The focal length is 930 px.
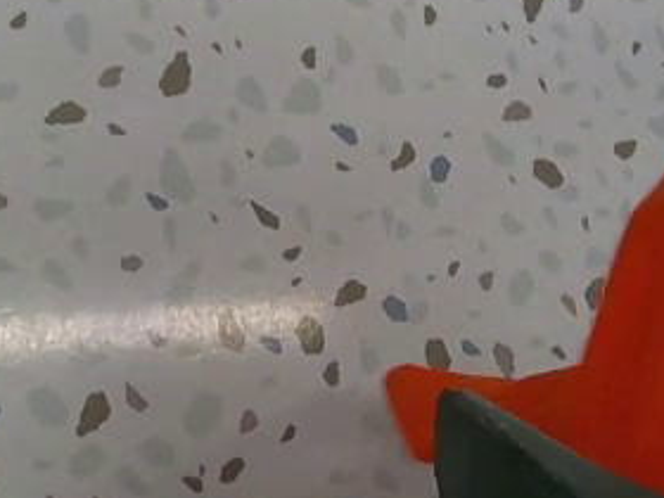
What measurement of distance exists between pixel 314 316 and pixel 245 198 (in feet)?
0.214

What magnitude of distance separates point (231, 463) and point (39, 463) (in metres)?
0.086

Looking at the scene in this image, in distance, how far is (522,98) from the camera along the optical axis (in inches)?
20.99

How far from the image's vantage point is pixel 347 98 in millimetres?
479

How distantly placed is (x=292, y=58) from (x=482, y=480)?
1.201 feet

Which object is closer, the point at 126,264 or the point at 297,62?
the point at 126,264

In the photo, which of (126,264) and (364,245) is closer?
(126,264)

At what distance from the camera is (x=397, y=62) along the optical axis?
498 millimetres

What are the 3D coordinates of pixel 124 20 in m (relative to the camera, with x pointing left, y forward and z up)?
(0.098, 0.429, 0.108)

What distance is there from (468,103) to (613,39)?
0.121m

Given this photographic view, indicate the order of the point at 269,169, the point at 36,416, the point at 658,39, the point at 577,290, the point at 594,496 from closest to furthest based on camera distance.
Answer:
the point at 594,496 → the point at 36,416 → the point at 269,169 → the point at 577,290 → the point at 658,39

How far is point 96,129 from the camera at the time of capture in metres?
0.411

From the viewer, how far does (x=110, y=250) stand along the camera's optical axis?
0.403m

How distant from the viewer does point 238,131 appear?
1.461 feet

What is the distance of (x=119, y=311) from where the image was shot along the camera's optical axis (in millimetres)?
400

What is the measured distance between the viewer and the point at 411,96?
498 millimetres

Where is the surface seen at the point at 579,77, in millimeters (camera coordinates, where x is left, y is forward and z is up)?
(-141, 557, 100)

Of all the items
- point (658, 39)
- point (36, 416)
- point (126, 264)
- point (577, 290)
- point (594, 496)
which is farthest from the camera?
point (658, 39)

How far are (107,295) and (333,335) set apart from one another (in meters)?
0.112

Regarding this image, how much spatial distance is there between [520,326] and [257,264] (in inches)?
5.96

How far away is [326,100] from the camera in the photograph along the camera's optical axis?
0.472m

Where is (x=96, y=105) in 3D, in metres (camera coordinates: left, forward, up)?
(0.108, 0.414, 0.066)
